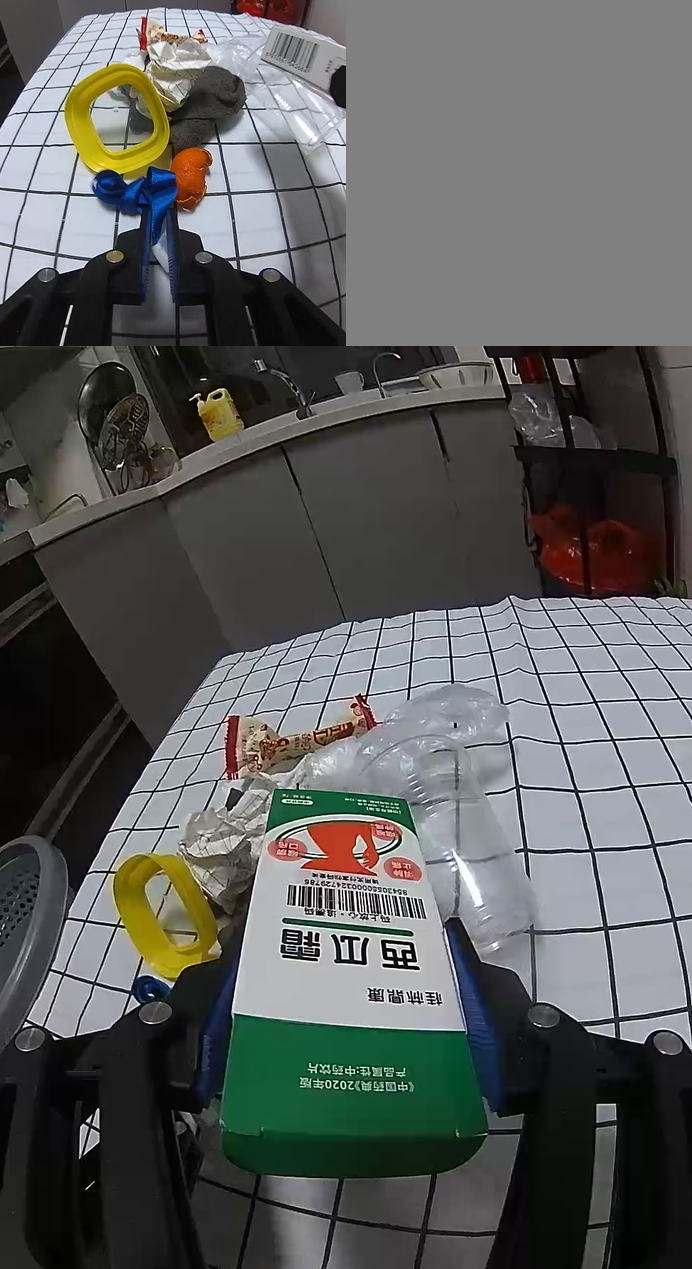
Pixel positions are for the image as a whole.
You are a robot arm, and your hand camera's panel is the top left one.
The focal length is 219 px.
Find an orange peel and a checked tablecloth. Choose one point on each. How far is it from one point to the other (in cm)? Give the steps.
Orange peel: pixel (191, 174), depth ≈ 13.5 cm
Checked tablecloth: pixel (266, 241), depth ≈ 12.8 cm
Gap across the image ≈ 7.0 cm
Depth gap = 13.5 − 12.8 = 0.7 cm
Total distance = √(gap across the image² + depth gap²) = √(7.0² + 0.7²) = 7.0 cm
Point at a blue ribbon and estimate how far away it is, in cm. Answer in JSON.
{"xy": [137, 192], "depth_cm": 13.0}
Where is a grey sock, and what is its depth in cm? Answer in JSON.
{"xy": [209, 106], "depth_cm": 16.5}
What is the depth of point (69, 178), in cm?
16.1
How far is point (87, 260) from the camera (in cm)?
12.3
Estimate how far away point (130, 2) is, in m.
0.881
